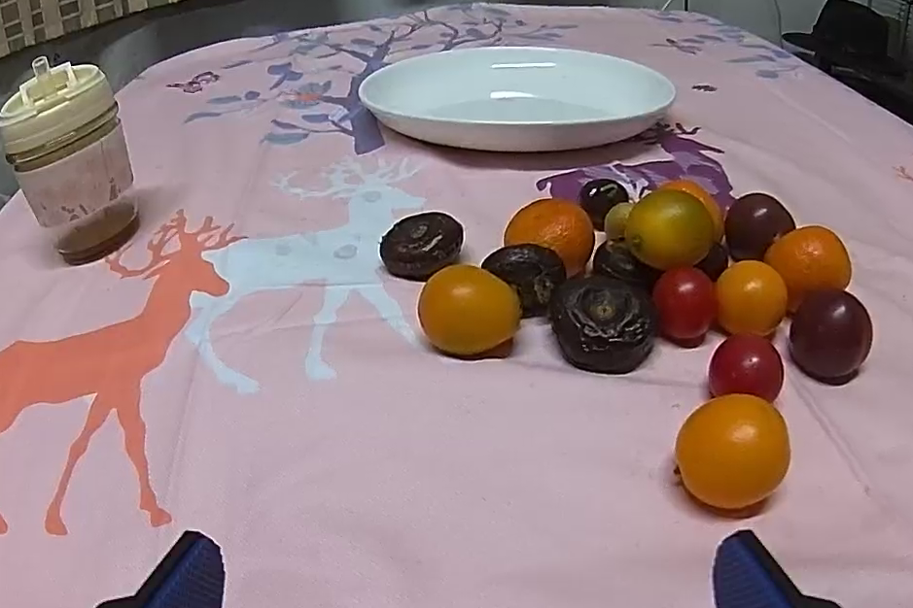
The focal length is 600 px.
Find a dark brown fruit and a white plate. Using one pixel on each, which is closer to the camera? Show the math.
Dark brown fruit: at (601, 318), depth ~ 23.5 cm
White plate: at (466, 98), depth ~ 49.2 cm
Compare the depths: 23.5 < 49.2
Closer to the camera: dark brown fruit
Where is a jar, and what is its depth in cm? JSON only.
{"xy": [61, 129], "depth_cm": 27.4}
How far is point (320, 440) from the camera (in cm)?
21.6
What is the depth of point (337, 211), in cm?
35.1
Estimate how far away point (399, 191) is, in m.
0.36
